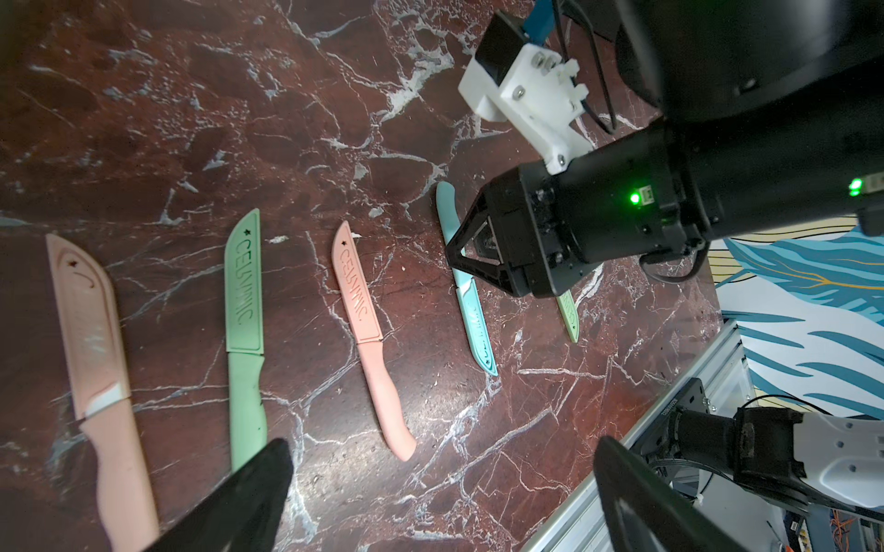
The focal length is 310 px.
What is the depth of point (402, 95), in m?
0.272
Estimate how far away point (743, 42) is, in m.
0.085
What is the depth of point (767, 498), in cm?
32.9
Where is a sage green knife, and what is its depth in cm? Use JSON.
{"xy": [244, 242], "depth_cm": 19.5}
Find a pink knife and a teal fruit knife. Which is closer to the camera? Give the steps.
Pink knife: at (345, 259), depth ≈ 22.6 cm
Teal fruit knife: at (468, 294), depth ≈ 27.9 cm
Depths: 22.6 < 27.9
Closer to the camera: pink knife
